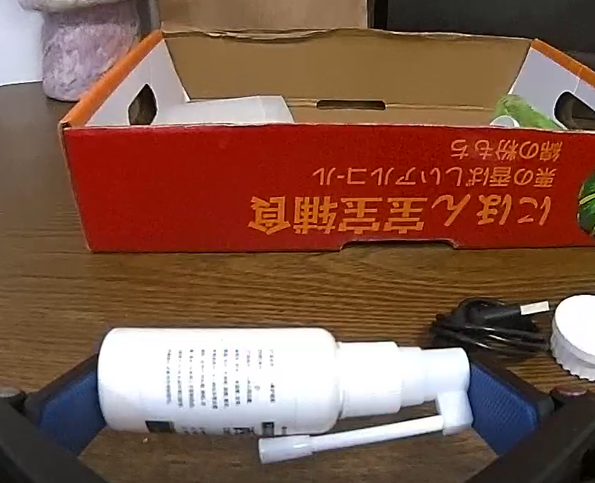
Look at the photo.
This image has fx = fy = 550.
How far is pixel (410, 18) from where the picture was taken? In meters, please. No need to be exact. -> 0.44
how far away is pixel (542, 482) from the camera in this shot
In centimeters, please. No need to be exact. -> 7
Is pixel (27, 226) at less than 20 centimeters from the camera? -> no
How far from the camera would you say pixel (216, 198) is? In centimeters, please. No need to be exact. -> 26
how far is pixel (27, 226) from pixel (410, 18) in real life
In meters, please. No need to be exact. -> 0.34
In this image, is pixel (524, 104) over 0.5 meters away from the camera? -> no
